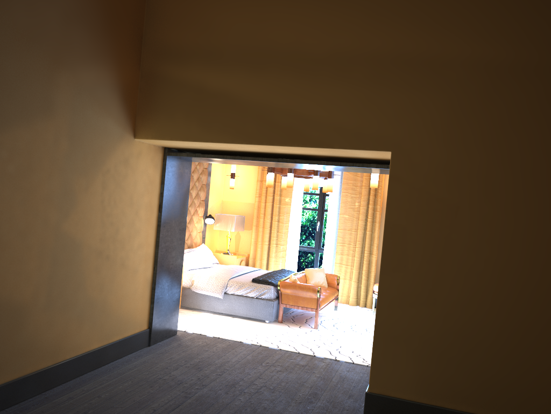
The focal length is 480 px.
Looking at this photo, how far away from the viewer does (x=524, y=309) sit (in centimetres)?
363

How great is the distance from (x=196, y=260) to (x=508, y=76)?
17.9 feet

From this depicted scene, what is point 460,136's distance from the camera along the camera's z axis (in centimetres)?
377

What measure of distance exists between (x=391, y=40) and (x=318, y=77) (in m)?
0.67

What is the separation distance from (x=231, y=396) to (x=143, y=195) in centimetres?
219

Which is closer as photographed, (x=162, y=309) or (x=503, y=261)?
(x=503, y=261)

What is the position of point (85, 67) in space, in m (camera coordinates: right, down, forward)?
(-1.58, -1.25, 3.98)

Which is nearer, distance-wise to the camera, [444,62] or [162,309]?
[444,62]

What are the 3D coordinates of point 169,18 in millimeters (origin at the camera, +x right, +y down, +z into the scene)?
(-1025, -1916, 4603)

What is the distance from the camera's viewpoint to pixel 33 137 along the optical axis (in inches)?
139

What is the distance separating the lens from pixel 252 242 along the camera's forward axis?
923 centimetres

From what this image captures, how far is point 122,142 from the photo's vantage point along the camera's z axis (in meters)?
4.54

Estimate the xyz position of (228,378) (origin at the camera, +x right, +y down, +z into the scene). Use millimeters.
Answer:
(-447, 1531, 4528)

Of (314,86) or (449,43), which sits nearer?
(449,43)

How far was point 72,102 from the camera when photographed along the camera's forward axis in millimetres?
3877

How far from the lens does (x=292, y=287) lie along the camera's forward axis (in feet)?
22.1

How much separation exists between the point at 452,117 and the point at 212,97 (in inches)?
83.5

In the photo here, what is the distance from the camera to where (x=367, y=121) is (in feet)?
13.1

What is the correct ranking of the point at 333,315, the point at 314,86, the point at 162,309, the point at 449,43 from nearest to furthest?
the point at 449,43 < the point at 314,86 < the point at 162,309 < the point at 333,315

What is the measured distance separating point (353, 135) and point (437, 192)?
828 millimetres

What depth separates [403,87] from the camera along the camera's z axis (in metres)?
3.92

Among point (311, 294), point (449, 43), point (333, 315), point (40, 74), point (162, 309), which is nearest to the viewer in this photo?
point (40, 74)

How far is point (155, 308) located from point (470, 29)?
13.4ft
